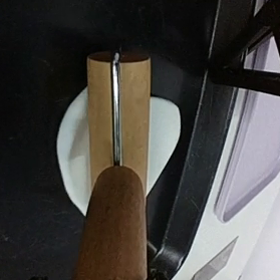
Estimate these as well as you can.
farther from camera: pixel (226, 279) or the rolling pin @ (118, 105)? pixel (226, 279)
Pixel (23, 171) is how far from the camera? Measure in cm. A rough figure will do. 16 centimetres
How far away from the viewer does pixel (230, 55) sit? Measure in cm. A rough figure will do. 24 centimetres
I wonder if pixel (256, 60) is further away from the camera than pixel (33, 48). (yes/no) yes
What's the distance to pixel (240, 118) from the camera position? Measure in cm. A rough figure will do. 35 centimetres
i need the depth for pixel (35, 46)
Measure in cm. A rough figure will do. 14 centimetres
